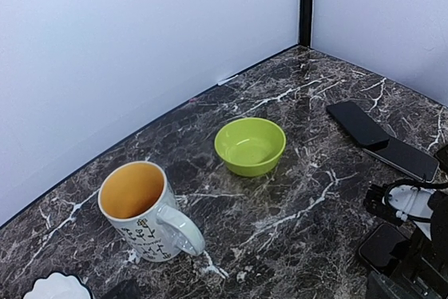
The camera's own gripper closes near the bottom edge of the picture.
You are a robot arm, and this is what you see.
[INFO] horizontal and vertical fingertip correction for the small white scalloped dish seen at (57, 297): Left 27.5 cm / down 22.1 cm.
[INFO] approach-axis distance from the jaw tips to the small white scalloped dish seen at (57, 297): 11.5 cm.
[INFO] forward reach from the gripper tips to the green bowl seen at (249, 144): 38.4 cm.
[INFO] the green bowl seen at (249, 144) offset left or right of the jaws: Left 0.1 cm.
